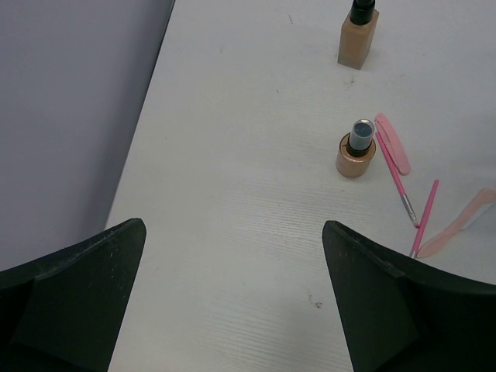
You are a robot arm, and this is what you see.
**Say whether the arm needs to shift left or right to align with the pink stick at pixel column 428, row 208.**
Right

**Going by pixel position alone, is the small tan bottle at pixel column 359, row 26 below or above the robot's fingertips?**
Above

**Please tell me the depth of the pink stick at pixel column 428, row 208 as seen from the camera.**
32.3 centimetres

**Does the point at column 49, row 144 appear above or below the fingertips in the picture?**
Above

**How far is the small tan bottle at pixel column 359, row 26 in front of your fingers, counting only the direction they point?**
26.2 centimetres

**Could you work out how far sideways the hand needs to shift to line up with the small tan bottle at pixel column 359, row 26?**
12.8 centimetres right

